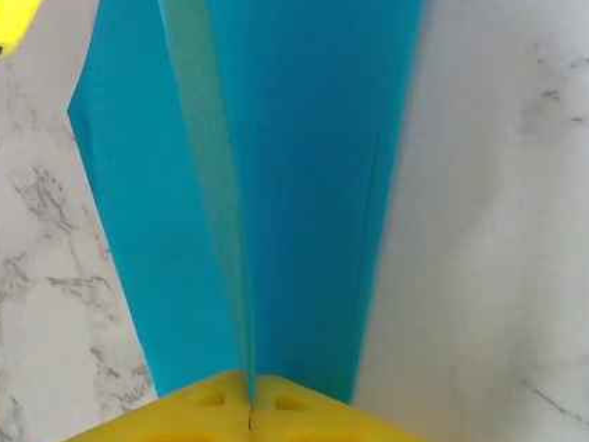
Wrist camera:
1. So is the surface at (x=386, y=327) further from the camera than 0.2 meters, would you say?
no
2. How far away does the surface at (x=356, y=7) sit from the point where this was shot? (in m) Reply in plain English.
Around 0.099 meters.
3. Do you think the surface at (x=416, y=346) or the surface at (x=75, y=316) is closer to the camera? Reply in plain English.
The surface at (x=416, y=346) is closer.
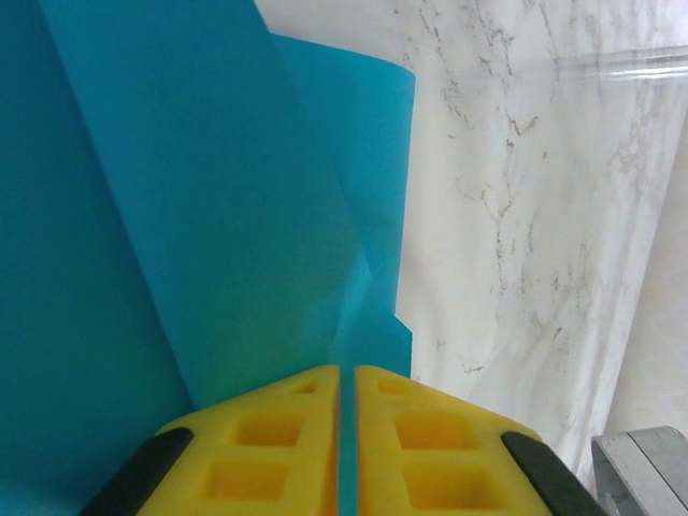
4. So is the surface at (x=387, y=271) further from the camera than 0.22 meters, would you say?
no
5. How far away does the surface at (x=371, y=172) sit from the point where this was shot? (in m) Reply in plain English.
Around 0.091 meters.
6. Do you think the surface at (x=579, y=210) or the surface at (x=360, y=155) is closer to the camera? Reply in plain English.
The surface at (x=360, y=155) is closer.
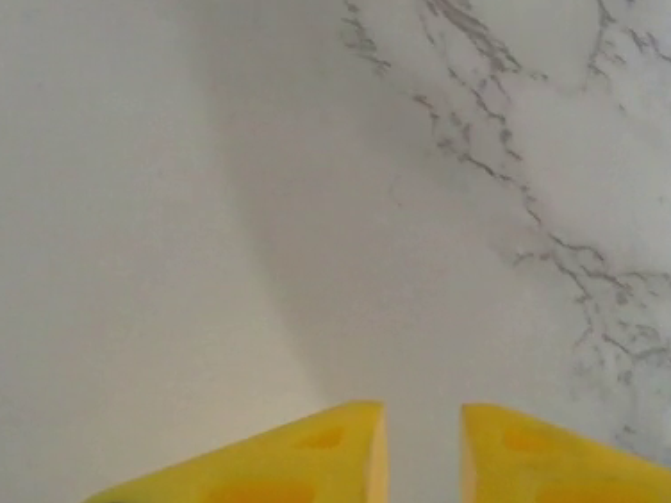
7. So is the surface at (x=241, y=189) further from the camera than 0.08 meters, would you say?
yes
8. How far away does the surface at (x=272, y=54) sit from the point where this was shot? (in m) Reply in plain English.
Around 0.104 meters.
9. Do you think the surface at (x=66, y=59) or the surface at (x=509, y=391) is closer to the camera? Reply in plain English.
The surface at (x=66, y=59) is closer.
